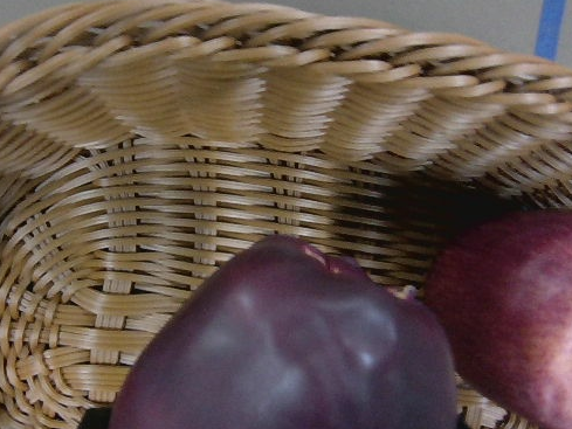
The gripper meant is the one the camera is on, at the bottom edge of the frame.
[request] Say how the jaws should travel, in their own frame, to arrive at the dark purple apple near (297, 385). A rough figure will do.
[reply] Right 4 mm; up 28 mm; back 42 mm.
